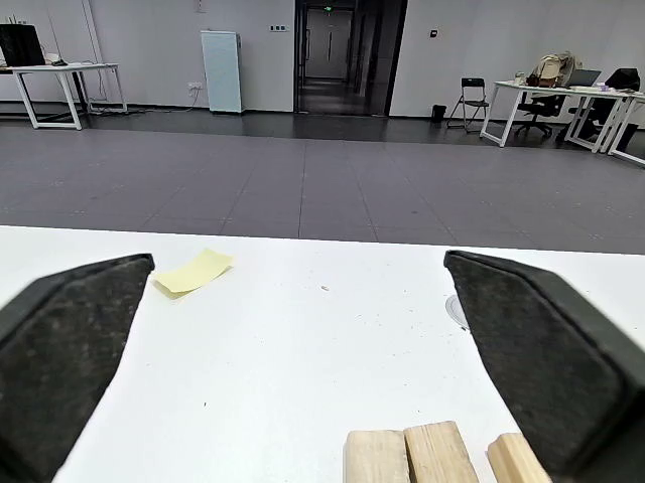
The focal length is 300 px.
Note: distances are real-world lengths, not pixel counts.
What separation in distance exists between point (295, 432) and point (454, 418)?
123 millimetres

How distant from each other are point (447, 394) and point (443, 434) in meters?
0.06

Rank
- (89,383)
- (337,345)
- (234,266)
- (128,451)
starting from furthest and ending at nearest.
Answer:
(234,266) → (337,345) → (128,451) → (89,383)

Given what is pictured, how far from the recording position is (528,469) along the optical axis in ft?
0.59

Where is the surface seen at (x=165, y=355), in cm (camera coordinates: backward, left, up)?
(-27.4, 13.6, -9.3)

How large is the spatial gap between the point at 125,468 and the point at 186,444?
38 mm

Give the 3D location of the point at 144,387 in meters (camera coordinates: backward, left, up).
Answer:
(-0.247, 0.139, -0.110)

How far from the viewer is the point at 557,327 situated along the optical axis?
0.06 metres

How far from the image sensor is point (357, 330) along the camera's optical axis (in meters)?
0.31

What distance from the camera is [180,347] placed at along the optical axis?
28.3 centimetres

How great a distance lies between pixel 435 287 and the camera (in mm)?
374

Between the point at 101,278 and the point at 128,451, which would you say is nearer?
the point at 101,278

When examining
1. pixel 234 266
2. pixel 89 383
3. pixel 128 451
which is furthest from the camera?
pixel 234 266

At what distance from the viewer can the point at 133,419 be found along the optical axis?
0.739 ft

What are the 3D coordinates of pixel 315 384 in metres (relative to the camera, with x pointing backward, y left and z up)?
(-0.256, 0.001, -0.111)

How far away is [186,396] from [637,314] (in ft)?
1.61

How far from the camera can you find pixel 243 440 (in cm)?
21.6

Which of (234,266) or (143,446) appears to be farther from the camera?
(234,266)

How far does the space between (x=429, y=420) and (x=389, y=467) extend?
6.4 cm

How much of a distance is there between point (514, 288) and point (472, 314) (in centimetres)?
1.8

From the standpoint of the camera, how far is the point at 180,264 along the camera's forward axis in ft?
1.28

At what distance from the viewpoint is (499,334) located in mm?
72

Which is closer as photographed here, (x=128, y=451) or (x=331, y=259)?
(x=128, y=451)
